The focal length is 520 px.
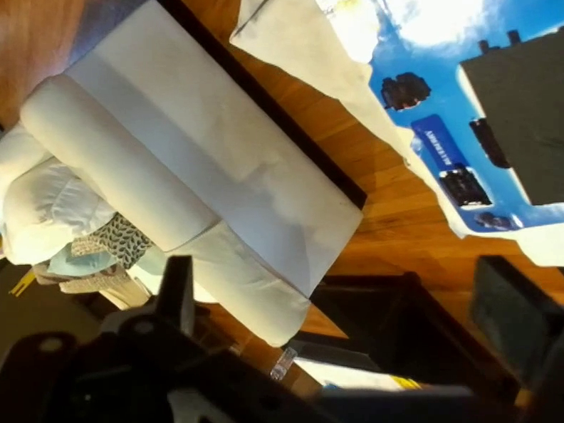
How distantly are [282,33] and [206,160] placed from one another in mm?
1324

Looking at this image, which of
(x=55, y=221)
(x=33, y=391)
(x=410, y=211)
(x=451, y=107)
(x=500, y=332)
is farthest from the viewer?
(x=410, y=211)

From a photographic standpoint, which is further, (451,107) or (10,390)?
(451,107)

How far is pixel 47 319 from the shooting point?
4.722 meters

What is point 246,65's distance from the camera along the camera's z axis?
1763mm

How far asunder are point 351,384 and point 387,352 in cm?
59.0

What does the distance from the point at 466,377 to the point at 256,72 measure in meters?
1.600

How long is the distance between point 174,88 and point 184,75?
0.197 ft

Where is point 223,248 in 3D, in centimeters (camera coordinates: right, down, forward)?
(-17.5, 11.2, 155.2)

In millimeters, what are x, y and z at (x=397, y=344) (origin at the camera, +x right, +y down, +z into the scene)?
(479, 559, 2253)

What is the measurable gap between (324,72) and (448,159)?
0.357ft

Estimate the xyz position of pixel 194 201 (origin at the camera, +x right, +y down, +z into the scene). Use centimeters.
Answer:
(-26.1, -2.9, 153.8)

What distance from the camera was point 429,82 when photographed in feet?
0.898

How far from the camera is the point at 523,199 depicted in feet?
1.020

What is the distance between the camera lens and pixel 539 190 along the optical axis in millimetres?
298

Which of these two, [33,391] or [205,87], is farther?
[205,87]

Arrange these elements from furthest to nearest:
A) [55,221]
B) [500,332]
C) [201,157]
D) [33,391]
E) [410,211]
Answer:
[410,211], [201,157], [55,221], [500,332], [33,391]

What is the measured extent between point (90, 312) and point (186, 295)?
16.890ft

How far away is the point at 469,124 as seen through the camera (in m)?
0.284

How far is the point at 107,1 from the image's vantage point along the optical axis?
1909 mm

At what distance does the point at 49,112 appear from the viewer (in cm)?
137.4

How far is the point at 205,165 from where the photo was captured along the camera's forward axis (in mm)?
1642
